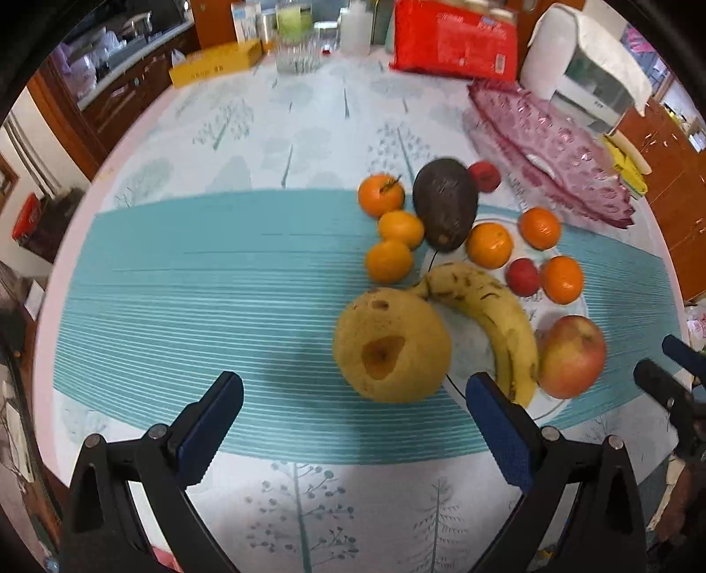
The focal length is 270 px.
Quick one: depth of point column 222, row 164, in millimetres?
About 252 millimetres.
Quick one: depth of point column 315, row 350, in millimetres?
About 190 millimetres.
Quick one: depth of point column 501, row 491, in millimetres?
About 154 millimetres.
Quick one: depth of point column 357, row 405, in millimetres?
About 178 millimetres.
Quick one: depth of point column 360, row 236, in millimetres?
About 224 millimetres.
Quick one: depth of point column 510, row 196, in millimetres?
About 256 millimetres.
